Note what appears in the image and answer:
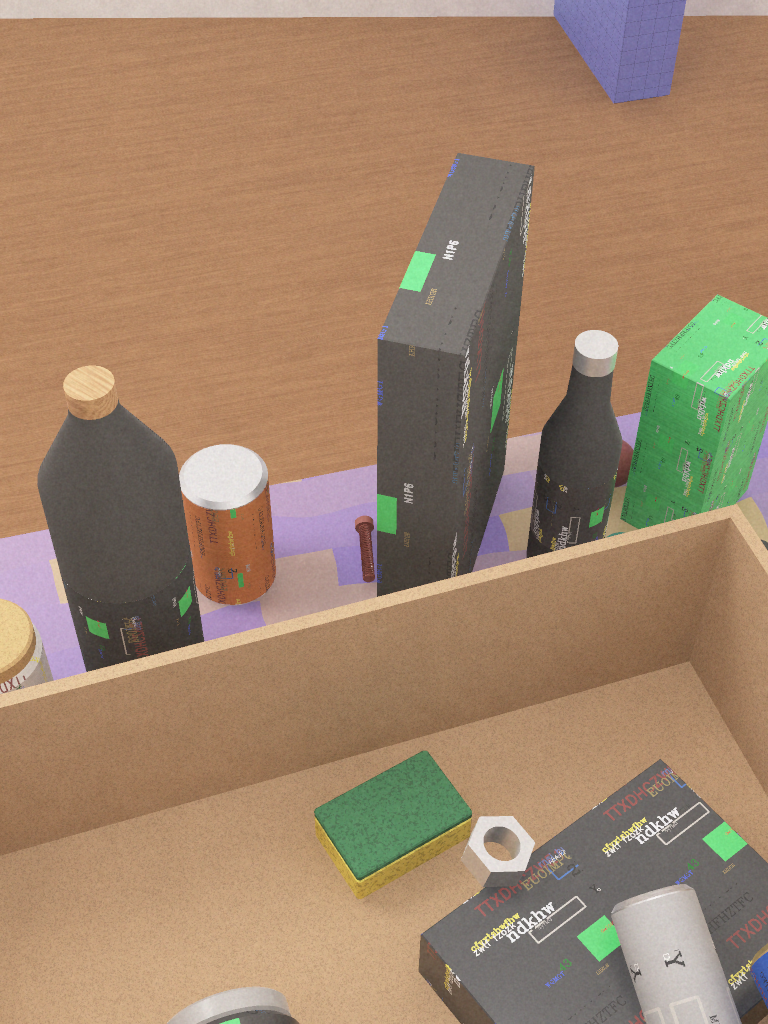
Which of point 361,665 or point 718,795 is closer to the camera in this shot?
point 361,665

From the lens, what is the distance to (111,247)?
2.575 m

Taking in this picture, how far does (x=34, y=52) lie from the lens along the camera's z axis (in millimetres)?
3006

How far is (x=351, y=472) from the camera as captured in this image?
121.7cm

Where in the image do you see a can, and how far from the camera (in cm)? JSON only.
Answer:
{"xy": [229, 523], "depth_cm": 104.3}

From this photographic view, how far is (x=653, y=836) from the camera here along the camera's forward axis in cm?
92.4

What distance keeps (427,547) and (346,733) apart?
0.470 feet

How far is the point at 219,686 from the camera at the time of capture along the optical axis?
912 millimetres

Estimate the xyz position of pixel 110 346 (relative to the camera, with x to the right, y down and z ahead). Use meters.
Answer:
(-0.462, -0.280, 2.400)

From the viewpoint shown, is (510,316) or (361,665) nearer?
(361,665)

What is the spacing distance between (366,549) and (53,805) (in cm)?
32.9

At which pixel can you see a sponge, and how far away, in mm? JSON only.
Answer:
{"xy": [392, 823], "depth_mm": 954}

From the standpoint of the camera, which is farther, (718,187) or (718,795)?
(718,187)

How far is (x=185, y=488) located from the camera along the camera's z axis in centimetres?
104.1

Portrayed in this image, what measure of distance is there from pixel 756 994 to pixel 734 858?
0.090 m

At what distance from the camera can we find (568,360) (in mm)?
2382

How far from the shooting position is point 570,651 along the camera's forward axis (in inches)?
40.11

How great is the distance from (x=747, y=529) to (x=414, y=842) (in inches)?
12.03

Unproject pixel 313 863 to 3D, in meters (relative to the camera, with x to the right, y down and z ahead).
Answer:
(-0.048, 0.241, 0.972)
